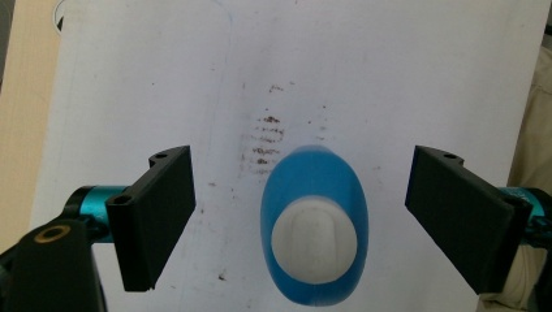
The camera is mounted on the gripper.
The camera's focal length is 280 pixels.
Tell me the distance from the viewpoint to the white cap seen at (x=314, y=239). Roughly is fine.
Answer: 10 centimeters
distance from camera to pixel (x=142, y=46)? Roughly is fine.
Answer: 32 centimeters
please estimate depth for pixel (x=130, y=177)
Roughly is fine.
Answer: 32 centimeters
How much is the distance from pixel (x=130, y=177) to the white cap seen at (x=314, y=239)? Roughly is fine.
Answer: 28 centimeters
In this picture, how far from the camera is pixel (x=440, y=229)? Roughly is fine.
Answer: 9 centimeters
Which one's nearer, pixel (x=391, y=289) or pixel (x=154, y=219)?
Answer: pixel (x=154, y=219)
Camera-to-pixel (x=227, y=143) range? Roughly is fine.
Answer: 31 centimeters
